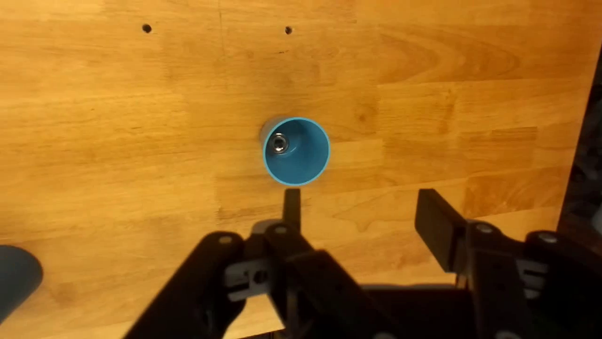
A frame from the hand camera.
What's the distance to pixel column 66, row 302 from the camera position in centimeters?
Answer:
approx. 44.7 cm
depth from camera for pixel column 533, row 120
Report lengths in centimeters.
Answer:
approx. 54.5 cm
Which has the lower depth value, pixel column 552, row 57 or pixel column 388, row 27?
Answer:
pixel column 388, row 27
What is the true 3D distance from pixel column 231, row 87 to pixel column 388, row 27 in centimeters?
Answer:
approx. 21.6 cm
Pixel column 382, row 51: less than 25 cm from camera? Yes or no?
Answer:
no
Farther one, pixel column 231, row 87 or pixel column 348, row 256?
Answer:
pixel column 348, row 256
